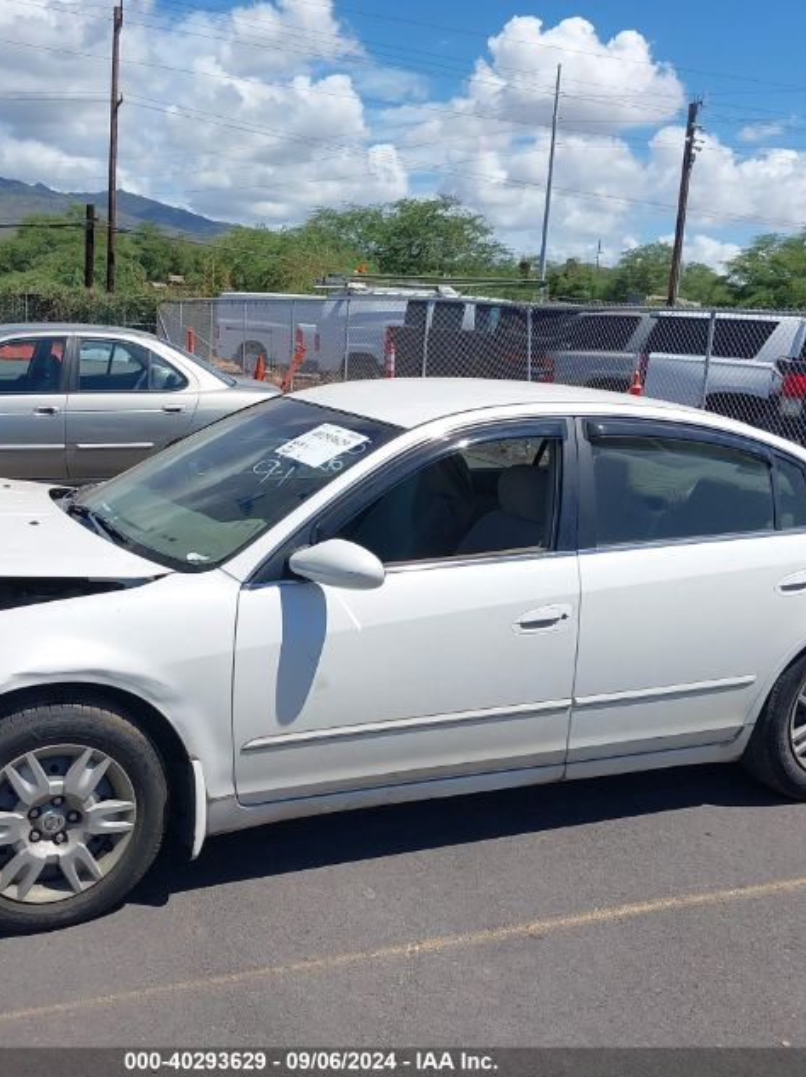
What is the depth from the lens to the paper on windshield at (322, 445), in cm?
419.9
